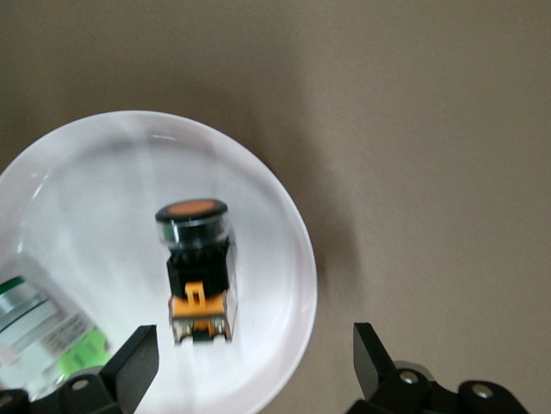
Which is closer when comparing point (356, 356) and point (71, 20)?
point (356, 356)

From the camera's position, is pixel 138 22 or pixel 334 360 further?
pixel 334 360

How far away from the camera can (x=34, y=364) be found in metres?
0.16

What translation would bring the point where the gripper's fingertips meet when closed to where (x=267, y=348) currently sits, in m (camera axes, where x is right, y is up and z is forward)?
(0.005, -0.022, 0.032)

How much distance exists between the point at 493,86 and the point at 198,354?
22.8 cm

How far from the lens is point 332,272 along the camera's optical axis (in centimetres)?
19.6

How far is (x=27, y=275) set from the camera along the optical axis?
185 mm

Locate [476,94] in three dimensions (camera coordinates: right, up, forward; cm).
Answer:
(11.0, 6.3, 18.2)

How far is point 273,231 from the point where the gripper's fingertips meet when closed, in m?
0.05

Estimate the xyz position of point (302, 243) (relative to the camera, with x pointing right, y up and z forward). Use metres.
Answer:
(0.013, -0.019, 0.180)

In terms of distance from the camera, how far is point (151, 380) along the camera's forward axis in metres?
0.14

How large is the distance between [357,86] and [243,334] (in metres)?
0.15

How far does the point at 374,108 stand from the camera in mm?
183

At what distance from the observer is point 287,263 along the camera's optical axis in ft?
0.62

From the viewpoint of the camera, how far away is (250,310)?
0.19 metres

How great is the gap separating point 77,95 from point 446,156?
0.21m

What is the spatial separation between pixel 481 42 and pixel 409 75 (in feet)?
0.14

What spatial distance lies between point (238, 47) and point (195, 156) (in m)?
0.06

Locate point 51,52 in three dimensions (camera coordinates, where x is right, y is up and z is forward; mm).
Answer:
(-123, 85, 179)

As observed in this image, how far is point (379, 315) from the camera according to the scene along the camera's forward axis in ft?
0.65

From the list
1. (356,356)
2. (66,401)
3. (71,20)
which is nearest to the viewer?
(66,401)

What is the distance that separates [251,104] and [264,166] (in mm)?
38

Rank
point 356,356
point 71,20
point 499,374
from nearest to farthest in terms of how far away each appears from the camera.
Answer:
point 356,356
point 71,20
point 499,374

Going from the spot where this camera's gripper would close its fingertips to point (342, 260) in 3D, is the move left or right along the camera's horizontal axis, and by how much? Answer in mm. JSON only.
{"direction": "right", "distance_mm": 49}

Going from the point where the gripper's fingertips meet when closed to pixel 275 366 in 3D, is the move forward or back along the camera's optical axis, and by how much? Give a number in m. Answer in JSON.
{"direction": "forward", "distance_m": 0.030}

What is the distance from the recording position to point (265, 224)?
7.34 inches
